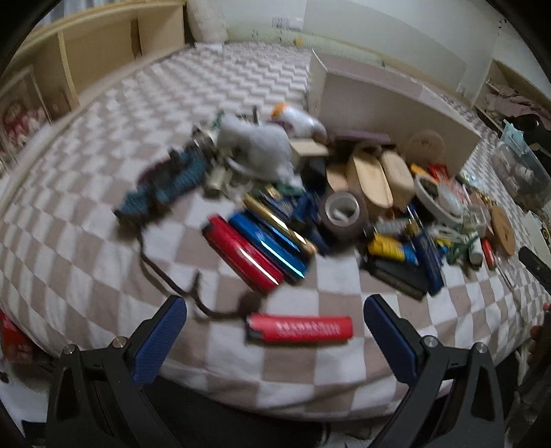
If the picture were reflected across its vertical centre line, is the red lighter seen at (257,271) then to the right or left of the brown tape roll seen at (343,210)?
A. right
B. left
A
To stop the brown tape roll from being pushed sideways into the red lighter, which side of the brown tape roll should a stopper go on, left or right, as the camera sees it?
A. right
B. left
B
